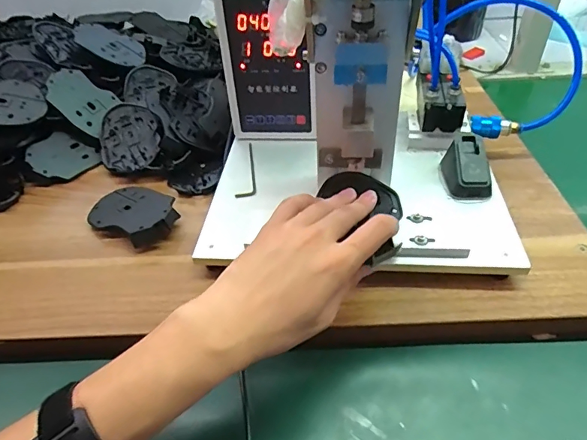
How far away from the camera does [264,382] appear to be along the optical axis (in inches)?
14.75

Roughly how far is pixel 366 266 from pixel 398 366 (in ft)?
0.342

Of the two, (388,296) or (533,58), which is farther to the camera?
(533,58)

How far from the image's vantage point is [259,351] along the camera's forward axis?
0.289 m

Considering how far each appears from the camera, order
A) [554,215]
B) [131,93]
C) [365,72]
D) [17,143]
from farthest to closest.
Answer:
1. [131,93]
2. [17,143]
3. [554,215]
4. [365,72]

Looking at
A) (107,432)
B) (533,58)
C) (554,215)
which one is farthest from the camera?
(533,58)

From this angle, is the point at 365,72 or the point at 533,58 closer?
the point at 365,72

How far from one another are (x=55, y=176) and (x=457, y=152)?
19.01 inches

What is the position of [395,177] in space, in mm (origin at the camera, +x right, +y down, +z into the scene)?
(108, -45, 473)

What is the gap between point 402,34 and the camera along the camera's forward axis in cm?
33.7

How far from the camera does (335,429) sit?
0.347m

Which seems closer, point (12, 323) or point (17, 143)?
point (12, 323)

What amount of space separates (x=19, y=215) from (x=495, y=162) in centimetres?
57.5

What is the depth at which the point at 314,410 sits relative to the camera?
36.0 cm

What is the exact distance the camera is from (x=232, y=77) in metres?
0.519

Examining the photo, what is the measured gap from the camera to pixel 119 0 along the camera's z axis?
1.228 meters

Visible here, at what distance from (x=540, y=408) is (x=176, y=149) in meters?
0.467

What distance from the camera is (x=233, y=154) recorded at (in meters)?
0.543

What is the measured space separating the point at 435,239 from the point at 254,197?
7.68 inches

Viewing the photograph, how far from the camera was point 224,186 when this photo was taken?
0.493m

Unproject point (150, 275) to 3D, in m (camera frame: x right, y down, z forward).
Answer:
(-0.141, 0.055, 0.440)

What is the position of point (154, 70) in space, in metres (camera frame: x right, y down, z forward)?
(-0.210, -0.226, 0.670)

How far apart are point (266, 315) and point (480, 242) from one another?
227 millimetres
